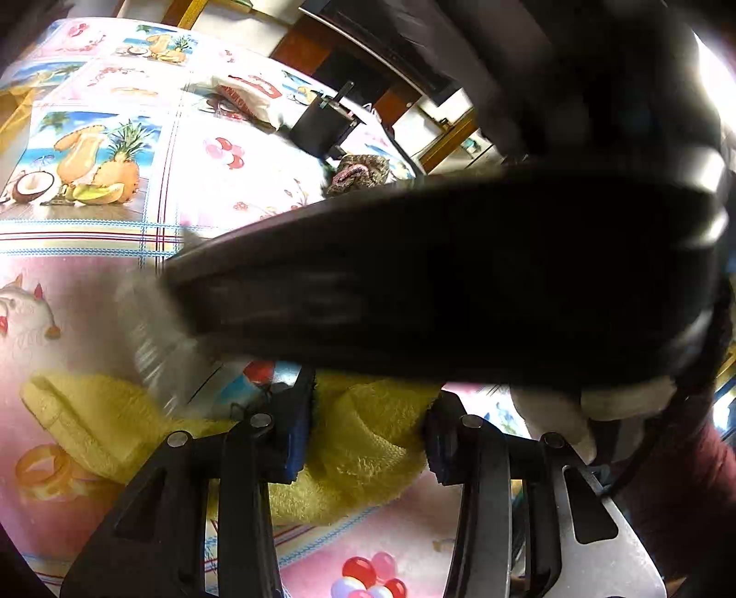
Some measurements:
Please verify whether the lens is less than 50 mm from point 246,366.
No.
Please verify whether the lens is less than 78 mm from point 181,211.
No.
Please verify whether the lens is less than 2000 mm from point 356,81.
Yes.
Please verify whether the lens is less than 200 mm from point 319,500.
Yes.
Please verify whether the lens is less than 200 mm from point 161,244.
Yes.
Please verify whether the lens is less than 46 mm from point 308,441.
No.
